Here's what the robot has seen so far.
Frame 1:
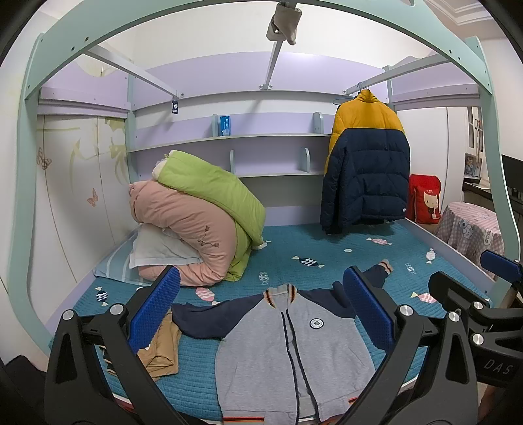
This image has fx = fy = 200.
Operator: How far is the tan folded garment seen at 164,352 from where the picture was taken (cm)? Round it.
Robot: Looks like 41 cm.
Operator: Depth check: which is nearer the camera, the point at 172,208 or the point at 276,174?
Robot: That would be the point at 172,208.
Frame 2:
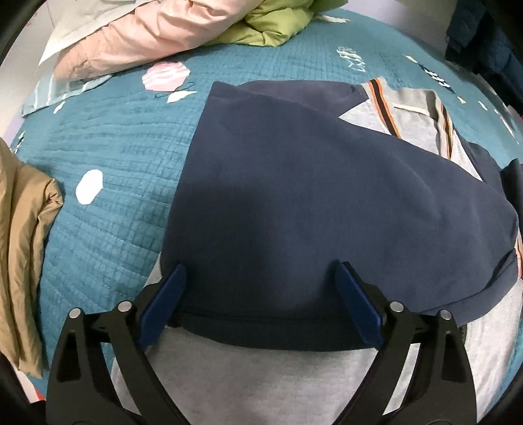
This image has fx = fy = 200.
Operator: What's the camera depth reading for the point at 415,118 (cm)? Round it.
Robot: Somewhere near 15 cm.
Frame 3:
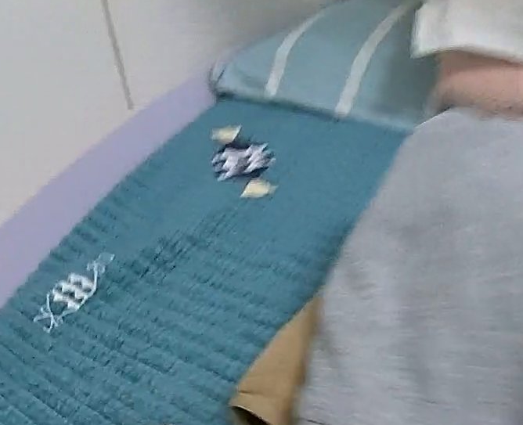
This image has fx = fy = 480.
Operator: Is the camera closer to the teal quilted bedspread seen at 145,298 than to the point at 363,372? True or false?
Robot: false
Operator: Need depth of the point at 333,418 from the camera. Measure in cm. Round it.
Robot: Looks like 20 cm.
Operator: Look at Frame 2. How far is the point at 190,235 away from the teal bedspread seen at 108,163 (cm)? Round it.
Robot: Estimated: 12 cm.
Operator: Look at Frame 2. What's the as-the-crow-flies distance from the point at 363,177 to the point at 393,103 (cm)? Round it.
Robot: That's roughly 12 cm.
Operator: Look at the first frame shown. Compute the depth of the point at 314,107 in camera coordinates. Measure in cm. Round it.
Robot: About 114 cm.
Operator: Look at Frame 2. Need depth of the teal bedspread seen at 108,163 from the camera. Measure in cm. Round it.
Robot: The camera is 14 cm from the teal bedspread seen at 108,163.
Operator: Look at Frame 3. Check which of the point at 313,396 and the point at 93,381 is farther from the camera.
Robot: The point at 93,381, it's more distant.
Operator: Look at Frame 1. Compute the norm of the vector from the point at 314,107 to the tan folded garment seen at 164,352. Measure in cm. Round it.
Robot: ~142 cm
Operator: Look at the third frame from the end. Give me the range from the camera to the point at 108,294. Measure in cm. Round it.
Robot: Depth: 66 cm.
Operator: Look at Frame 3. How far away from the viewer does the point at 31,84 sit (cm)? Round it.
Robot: That's 44 cm.
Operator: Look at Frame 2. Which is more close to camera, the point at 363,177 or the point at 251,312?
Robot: The point at 251,312 sits closer.
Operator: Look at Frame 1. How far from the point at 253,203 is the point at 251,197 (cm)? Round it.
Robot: Looks like 3 cm.
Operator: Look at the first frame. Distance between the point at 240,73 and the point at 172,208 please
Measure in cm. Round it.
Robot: They're about 90 cm apart.
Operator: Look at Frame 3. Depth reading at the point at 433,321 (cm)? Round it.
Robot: Approximately 21 cm.
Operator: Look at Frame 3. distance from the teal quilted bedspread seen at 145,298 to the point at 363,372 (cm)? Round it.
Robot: They're about 25 cm apart.
